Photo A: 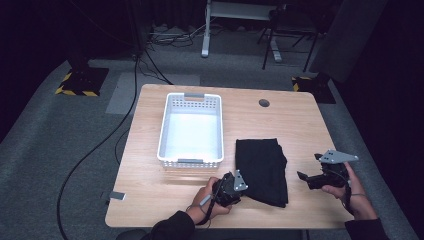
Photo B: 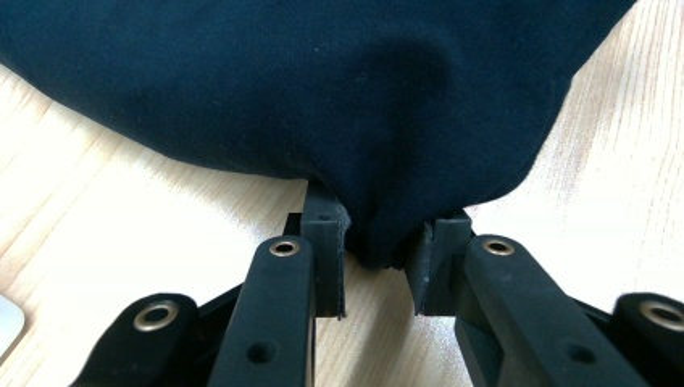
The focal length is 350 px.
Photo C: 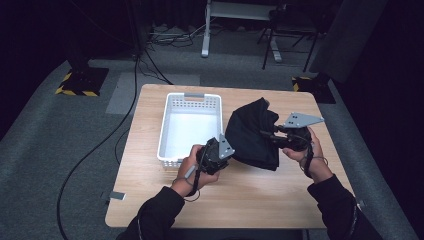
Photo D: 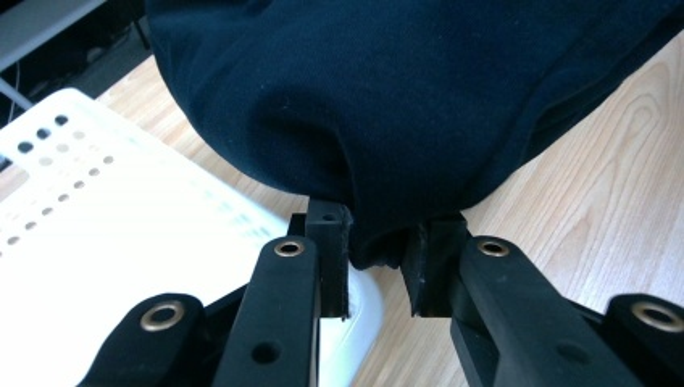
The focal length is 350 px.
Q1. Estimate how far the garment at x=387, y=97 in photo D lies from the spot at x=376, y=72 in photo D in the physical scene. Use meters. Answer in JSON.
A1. {"result_m": 0.006}

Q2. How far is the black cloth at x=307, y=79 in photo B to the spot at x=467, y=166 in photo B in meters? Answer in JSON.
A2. {"result_m": 0.039}

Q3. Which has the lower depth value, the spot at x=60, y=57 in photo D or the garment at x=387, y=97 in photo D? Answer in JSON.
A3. {"result": "garment at x=387, y=97 in photo D"}

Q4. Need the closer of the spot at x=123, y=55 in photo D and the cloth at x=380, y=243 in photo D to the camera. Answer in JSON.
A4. {"result": "cloth at x=380, y=243 in photo D"}

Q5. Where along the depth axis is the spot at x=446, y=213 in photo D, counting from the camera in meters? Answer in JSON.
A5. {"result_m": 0.084}

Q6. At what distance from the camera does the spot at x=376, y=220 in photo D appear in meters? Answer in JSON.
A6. {"result_m": 0.086}

